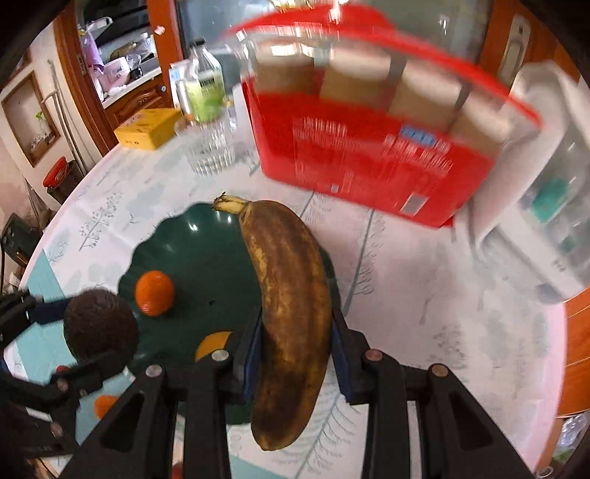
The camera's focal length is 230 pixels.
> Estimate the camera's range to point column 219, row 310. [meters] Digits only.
0.214
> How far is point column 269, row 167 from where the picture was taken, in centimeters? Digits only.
28.7
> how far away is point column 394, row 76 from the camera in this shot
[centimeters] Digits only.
13.4
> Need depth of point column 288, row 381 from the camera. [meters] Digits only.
0.092
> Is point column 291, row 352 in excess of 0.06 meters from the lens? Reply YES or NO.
YES
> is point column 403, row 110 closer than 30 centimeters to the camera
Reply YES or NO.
YES
